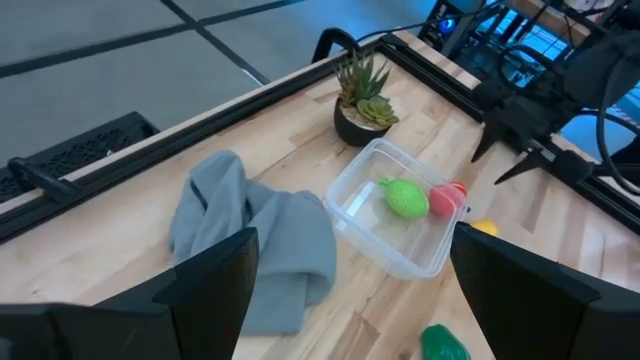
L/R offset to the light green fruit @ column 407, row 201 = right 11.2 cm
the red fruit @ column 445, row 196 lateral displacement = right 17.3 cm
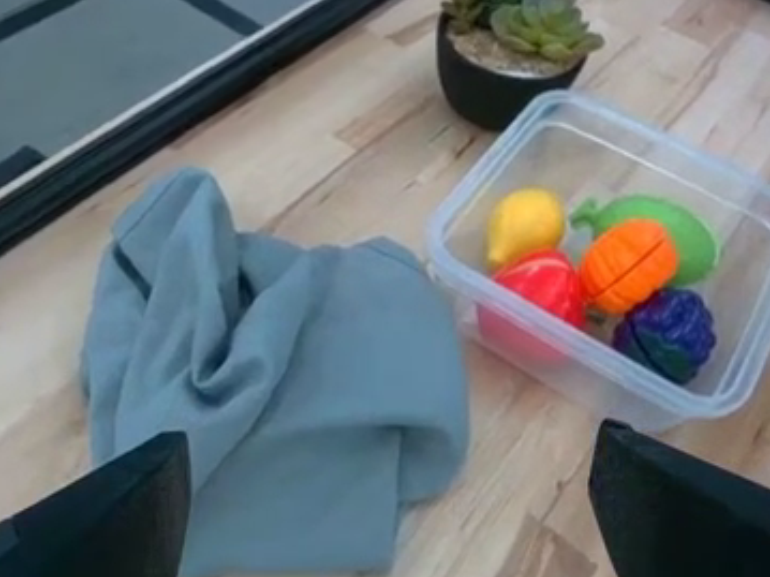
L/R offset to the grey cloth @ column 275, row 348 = left 3.1 cm
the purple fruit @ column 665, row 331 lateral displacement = right 16.4 cm
